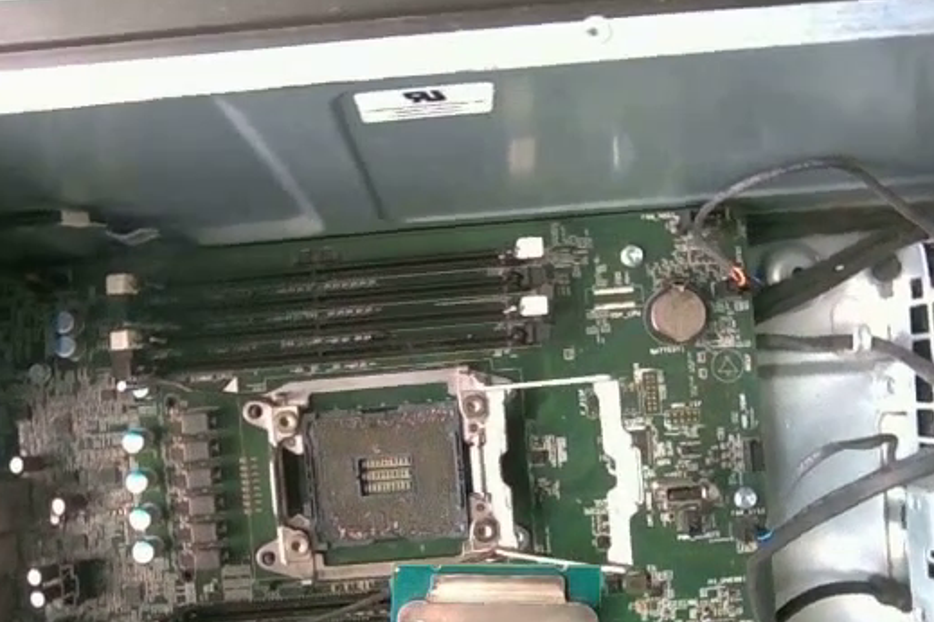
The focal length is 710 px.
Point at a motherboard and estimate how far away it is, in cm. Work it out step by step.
Pixel: (242, 428)
Edges: (33, 524), (762, 458)
Size in the image = √((762 − 33)² + (524 − 458)²) = 732 px
True size ≈ 28.0 cm
Distance from the camera = focal length × true size / size in the image = 710 × 28.0 / 732 = 27.2 cm
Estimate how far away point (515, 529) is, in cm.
26.7
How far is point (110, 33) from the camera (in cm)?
12.0
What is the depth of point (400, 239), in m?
0.270
